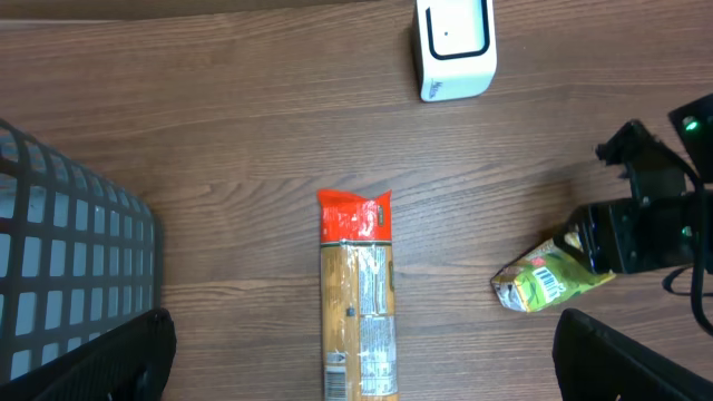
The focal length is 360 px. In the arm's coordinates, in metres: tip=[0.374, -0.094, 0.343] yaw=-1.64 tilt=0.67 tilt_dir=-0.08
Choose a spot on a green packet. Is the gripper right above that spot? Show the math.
Green packet: at (546, 279)
Spot straight below the gripper: (354, 293)
Gap right in the image ≈ 0.202 m
Gap up in the image ≈ 0.017 m
Image right, in the arm's axes = (cos(yaw), sin(yaw)) = (cos(-1.64), sin(-1.64)) = (-0.069, -0.998)
Image up, in the arm's axes = (-sin(yaw), cos(yaw)) = (0.998, -0.069)
Move = gap right * image right + gap up * image up = 0.202 * (-0.069, -0.998) + 0.017 * (0.998, -0.069) = (0.003, -0.203) m
Target = tip + move = (0.374, -0.094) + (0.003, -0.203) = (0.377, -0.297) m
Distance to move = sqrt(0.003^2 + (-0.203)^2) = 0.203 m
Lined up (within 0.02 m)? 0.203 >= 0.02, so no
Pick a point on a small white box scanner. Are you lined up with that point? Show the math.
Small white box scanner: at (453, 22)
Spot straight below the gripper: (354, 293)
Gap right in the image ≈ 0.113 m
Gap up in the image ≈ 0.313 m
Image right, in the arm's axes = (cos(yaw), sin(yaw)) = (cos(-1.64), sin(-1.64)) = (-0.069, -0.998)
Image up, in the arm's axes = (-sin(yaw), cos(yaw)) = (0.998, -0.069)
Move = gap right * image right + gap up * image up = 0.113 * (-0.069, -0.998) + 0.313 * (0.998, -0.069) = (0.305, -0.134) m
Target = tip + move = (0.374, -0.094) + (0.305, -0.134) = (0.679, -0.228) m
Distance to move = sqrt(0.305^2 + (-0.134)^2) = 0.333 m
Lined up (within 0.02 m)? 0.333 >= 0.02, so no
